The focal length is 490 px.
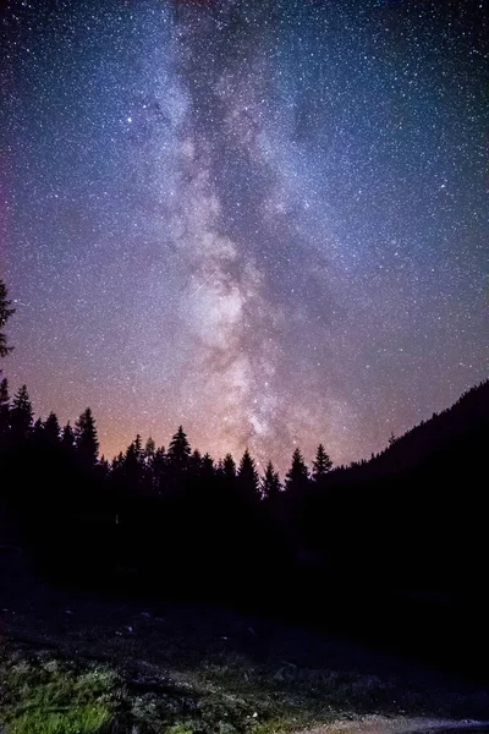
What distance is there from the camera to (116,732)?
971cm

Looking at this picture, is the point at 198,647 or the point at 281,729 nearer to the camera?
the point at 281,729

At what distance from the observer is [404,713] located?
13.8 m

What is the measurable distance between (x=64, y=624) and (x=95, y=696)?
8.33 meters

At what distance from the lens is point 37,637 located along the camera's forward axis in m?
15.2

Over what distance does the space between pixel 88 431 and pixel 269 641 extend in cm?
5885

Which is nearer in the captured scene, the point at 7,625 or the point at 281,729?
the point at 281,729

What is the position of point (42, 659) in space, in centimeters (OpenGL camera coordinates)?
(-516, -747, -1243)

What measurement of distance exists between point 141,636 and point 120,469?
199 ft

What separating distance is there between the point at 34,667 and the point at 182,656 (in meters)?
6.03

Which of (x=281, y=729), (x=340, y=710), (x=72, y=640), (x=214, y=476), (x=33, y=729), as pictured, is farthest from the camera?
(x=214, y=476)

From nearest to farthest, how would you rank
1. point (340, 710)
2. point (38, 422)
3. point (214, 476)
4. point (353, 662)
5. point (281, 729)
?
1. point (281, 729)
2. point (340, 710)
3. point (353, 662)
4. point (214, 476)
5. point (38, 422)

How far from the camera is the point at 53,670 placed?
465 inches

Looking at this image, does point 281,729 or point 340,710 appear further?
point 340,710

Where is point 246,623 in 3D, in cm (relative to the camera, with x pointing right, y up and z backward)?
(9, -1220, -2322)

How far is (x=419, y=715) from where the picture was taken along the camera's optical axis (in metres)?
13.9

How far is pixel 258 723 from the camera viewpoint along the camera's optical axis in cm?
1132

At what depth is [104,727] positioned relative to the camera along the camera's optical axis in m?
9.82

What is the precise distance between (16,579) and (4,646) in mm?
12930

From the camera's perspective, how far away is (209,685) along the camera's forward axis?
13656mm

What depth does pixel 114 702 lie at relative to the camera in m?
10.7

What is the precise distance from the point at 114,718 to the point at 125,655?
555 centimetres

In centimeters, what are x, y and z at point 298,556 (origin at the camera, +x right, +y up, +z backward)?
(592, -2057, -5306)
